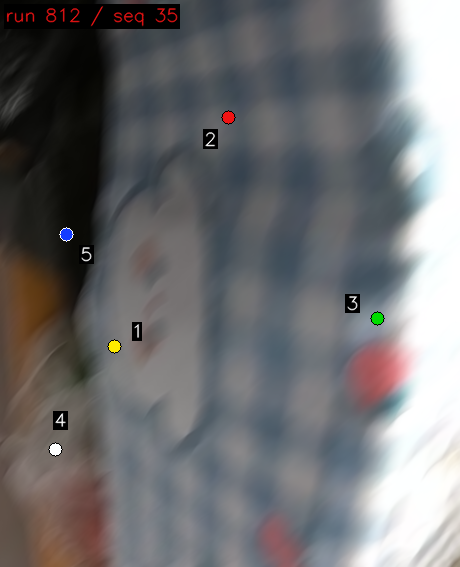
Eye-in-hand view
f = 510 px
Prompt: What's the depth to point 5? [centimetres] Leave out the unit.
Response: 32.3

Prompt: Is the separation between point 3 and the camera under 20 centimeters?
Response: yes

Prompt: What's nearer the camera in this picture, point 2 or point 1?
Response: point 2

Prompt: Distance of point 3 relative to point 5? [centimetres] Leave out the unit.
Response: 23.7

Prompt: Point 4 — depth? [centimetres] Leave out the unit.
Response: 32.1

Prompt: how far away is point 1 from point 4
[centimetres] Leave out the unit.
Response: 13.1

